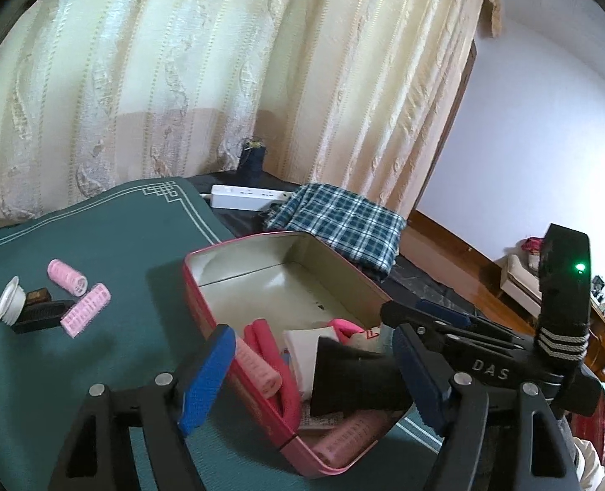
foreground pick, the pink tin at [243, 253] vs point [385, 461]: point [385, 461]
foreground pick, point [317, 168] vs point [451, 219]: point [317, 168]
depth at point [385, 449] (inches): 6.8
the black cup at [353, 375] compared to the green mat at [101, 225], nearer: black cup
the white box at [304, 348] distance to camera (inches): 8.6
nearest to cam (point [444, 158]|point [225, 262]): point [225, 262]
the white box at [304, 348] → point [451, 219] length (inches): 100.4
